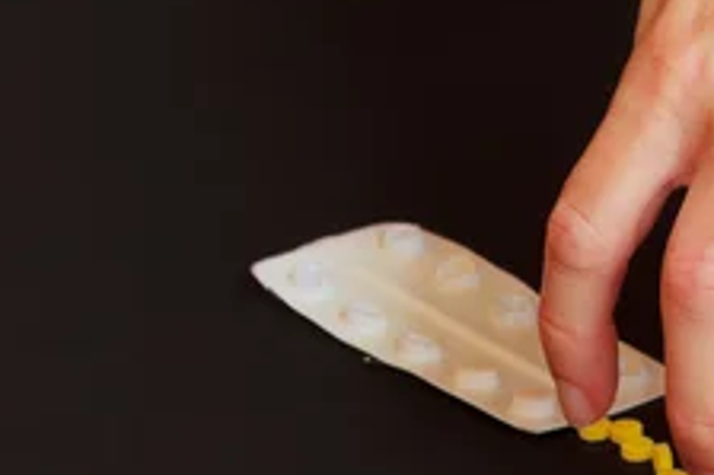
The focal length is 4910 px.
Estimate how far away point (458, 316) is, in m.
0.867
